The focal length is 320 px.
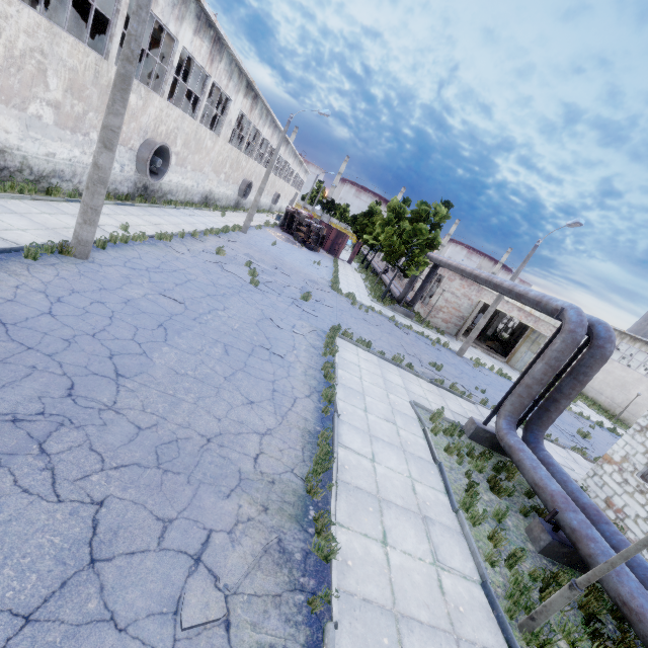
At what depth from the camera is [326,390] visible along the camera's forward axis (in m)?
8.73

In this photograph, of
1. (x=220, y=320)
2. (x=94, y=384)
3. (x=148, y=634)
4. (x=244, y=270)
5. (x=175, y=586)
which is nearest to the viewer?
(x=148, y=634)

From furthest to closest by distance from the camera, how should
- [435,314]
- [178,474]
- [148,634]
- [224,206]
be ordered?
[224,206] > [435,314] > [178,474] > [148,634]

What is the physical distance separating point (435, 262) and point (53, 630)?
2376cm

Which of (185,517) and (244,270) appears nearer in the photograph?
(185,517)

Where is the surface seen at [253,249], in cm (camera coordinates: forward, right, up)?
(2167, -471, 498)

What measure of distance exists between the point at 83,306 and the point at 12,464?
14.4 ft

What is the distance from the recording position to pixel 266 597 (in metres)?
3.99

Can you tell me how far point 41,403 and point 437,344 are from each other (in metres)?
21.3

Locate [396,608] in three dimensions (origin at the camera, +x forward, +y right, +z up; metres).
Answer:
(4.65, 1.04, -4.08)

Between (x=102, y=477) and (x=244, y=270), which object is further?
(x=244, y=270)

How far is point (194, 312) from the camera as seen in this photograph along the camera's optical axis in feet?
31.9

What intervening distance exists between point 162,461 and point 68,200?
13.1 metres

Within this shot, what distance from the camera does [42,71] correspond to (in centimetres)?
1038

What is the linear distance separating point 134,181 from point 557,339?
20.3 meters

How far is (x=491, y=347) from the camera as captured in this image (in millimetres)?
33906

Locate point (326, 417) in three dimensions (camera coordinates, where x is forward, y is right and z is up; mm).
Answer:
(8102, 63, -2342)

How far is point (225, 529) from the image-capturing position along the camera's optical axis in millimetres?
4484

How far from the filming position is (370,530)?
18.6 ft

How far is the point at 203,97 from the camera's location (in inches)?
779

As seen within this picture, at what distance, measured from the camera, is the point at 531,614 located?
5.24 meters

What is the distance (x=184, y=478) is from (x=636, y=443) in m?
13.5
